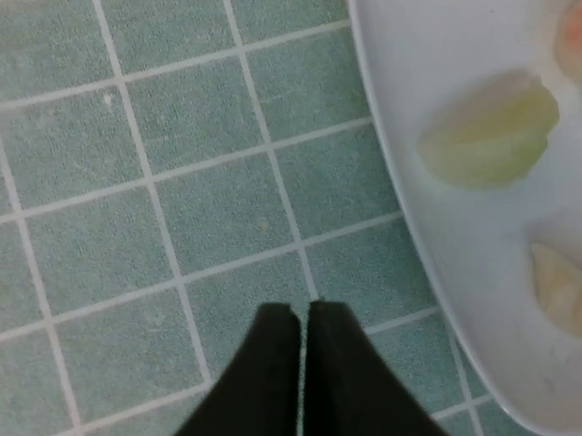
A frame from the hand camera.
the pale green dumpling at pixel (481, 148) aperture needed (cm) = 3.3
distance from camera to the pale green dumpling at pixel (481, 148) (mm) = 295
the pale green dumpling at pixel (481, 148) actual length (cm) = 5.7
